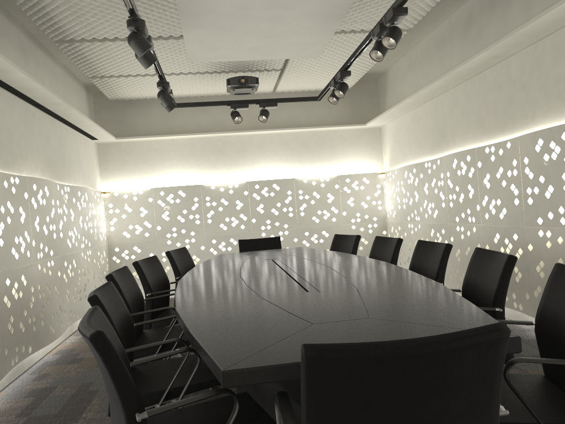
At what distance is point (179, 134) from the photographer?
19.9 feet

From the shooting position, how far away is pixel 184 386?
1834 mm

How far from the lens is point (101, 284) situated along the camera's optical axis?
561 centimetres

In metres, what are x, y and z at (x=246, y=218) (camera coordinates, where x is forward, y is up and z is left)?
(6.38, -0.09, 0.47)

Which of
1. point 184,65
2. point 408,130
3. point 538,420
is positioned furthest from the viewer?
point 408,130

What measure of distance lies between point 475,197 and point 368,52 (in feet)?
5.84

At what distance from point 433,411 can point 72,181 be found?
15.6ft

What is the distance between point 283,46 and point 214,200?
308cm

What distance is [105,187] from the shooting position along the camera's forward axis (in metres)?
6.17

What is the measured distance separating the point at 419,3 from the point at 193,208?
3.72 m

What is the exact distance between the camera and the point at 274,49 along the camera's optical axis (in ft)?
11.4

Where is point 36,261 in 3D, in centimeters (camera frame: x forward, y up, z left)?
(374, -38, 188)

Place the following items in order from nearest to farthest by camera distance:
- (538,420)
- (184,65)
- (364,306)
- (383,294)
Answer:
(538,420) → (364,306) → (383,294) → (184,65)

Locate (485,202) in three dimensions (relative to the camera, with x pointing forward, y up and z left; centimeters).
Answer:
(416, 8, -172)

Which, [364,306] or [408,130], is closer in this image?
[364,306]

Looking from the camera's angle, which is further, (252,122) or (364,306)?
(252,122)

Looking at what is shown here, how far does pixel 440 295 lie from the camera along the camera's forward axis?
5.84 ft

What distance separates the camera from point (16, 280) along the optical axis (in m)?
3.31

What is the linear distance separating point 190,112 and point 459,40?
3387 millimetres

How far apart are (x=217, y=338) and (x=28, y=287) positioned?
2.66 m

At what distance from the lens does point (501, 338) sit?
3.11 ft

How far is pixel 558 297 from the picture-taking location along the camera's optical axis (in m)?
1.62

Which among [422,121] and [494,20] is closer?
[494,20]
